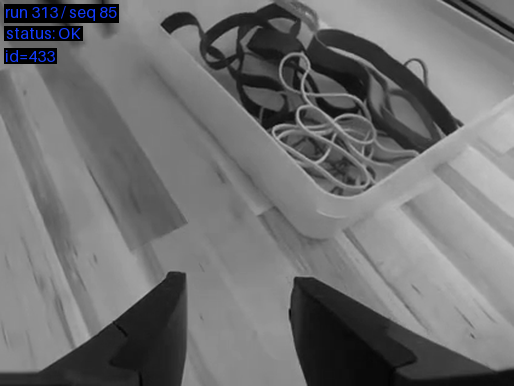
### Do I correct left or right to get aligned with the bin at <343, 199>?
right

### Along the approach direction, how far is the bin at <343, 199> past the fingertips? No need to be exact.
4 inches

